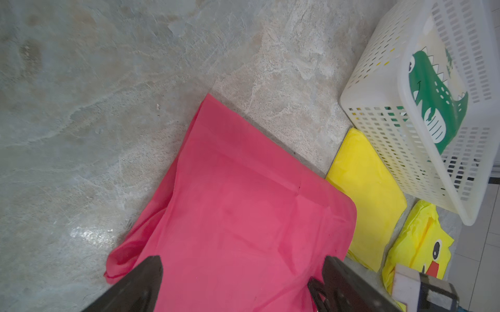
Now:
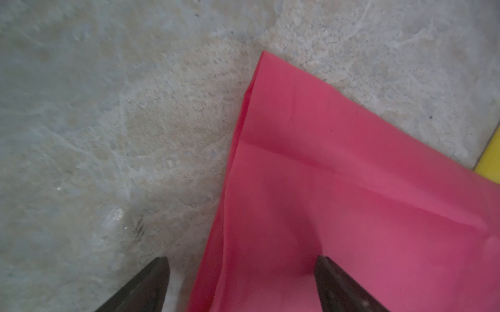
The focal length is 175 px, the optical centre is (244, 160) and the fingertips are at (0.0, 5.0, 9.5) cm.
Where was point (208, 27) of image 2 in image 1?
[165, 120]
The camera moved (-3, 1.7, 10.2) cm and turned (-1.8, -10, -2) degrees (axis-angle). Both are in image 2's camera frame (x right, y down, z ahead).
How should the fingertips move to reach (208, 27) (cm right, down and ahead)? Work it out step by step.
Same point in image 1: (165, 120)
Lens distortion: small
With the camera's turn undone = (165, 120) rotated by (1.8, 10, 2) degrees = (200, 115)
Shift in y = 115 − 27 = 88 px
Pixels from centre = 115 − 160 = -45 px
Depth = (focal length × move down − pixels from centre × move ahead) / shift = (175 × 1.7 − (-45) × 10.2) / 88 = (297.5 − (-459)) / 88 = 756.5 / 88 = 8.6 cm
Right of the camera ≈ -1.8 cm
Down from the camera ≈ -6.2 cm
Offset = (right, down, depth) − fingertips = (-1.8, -6.2, 8.6) − (0.0, 5.0, 9.5) = (-1.8, -11.2, -0.9) cm
Is that point where the fingertips would close? no
